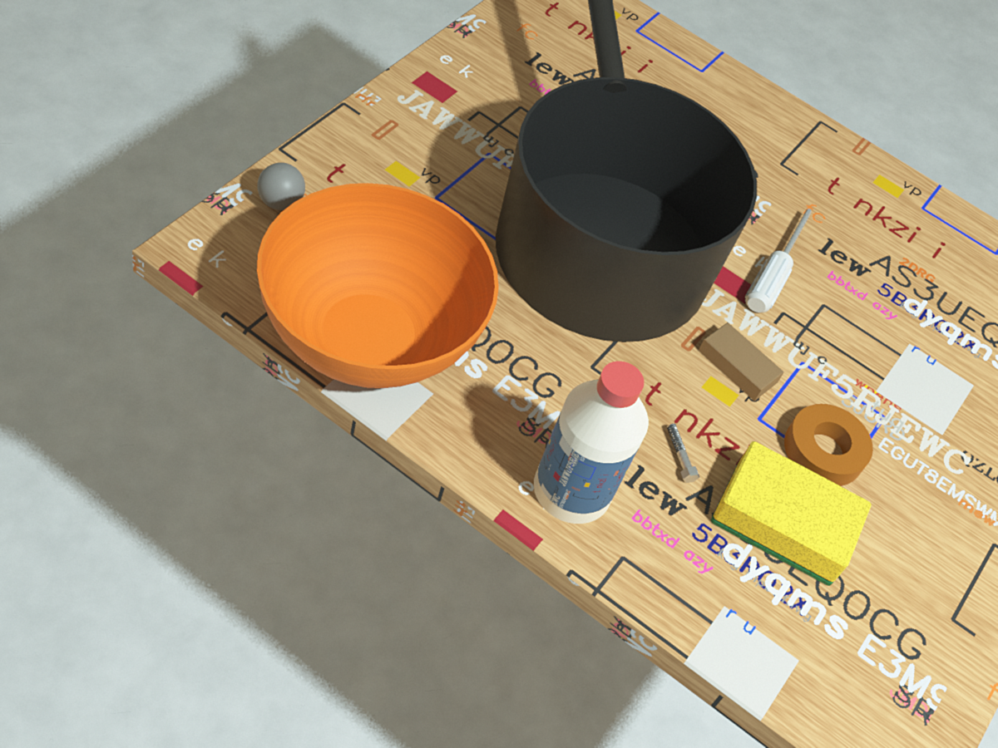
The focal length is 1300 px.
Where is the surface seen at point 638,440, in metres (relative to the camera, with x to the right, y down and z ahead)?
(0.097, 0.047, 0.905)

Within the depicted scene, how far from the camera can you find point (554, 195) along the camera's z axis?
1.171 meters

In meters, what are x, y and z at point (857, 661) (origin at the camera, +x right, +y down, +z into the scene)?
(0.262, 0.210, 0.953)

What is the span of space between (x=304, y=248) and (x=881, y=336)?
0.510 meters

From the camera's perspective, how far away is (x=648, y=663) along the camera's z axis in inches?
62.62

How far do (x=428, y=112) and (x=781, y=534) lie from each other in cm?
51.5

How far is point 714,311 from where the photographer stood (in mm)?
1131

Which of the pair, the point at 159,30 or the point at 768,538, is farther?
the point at 159,30

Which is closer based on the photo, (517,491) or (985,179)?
(517,491)

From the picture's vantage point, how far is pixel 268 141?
1985 mm

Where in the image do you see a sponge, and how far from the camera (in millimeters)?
[792,514], 977 millimeters

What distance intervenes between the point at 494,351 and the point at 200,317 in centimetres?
23.9

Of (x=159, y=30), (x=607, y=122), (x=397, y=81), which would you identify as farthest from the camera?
(x=159, y=30)

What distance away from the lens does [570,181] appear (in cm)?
118.5

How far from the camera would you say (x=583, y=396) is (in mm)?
900

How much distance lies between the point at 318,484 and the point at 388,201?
0.680m

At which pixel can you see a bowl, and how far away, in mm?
[376, 283], 1067 mm

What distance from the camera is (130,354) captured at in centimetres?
171.1

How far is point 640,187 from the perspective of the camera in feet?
3.932
